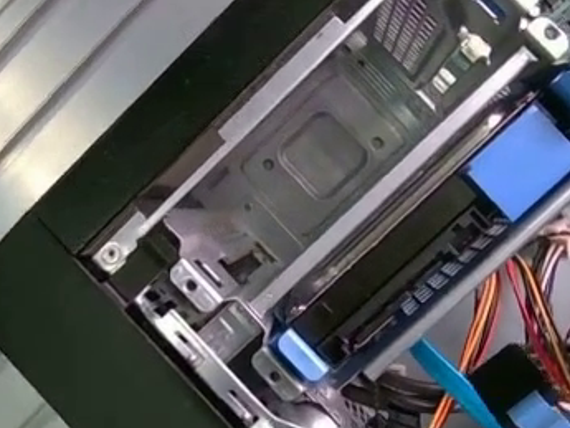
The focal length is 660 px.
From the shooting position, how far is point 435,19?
24.1cm

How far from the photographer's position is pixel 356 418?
0.296 m

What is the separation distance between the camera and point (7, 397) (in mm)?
367

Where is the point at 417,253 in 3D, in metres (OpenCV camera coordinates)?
(0.039, 0.012, 0.195)

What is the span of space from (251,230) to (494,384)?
21.2 centimetres

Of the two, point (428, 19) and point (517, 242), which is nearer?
point (517, 242)

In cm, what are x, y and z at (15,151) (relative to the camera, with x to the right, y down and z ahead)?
(-15.3, -3.6, 36.5)

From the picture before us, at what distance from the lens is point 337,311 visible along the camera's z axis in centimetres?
19.6

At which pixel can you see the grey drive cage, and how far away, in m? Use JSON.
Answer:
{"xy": [324, 162], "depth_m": 0.349}

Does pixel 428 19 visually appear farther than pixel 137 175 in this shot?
Yes

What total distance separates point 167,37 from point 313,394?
231 millimetres

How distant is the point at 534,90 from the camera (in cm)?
19.5

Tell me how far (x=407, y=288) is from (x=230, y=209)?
0.561ft

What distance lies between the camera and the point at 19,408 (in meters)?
0.367

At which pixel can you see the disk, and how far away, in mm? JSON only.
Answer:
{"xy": [417, 285], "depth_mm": 196}

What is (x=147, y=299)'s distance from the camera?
0.617 feet

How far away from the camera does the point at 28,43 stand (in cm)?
36.3

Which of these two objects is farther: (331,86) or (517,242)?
(331,86)

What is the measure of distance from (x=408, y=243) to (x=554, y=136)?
0.050 meters
